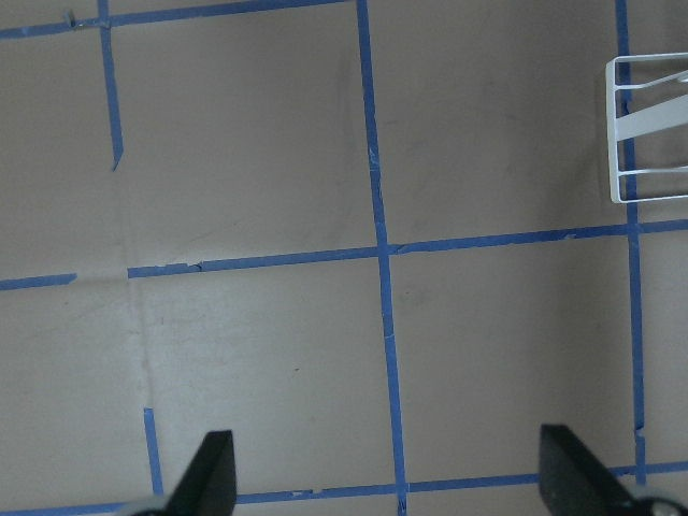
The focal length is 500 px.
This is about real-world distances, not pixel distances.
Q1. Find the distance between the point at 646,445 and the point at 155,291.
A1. about 50.6 cm

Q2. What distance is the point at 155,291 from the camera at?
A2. about 49.0 cm

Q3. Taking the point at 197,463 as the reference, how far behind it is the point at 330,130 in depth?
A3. about 35.0 cm

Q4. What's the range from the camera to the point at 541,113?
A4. about 46.7 cm

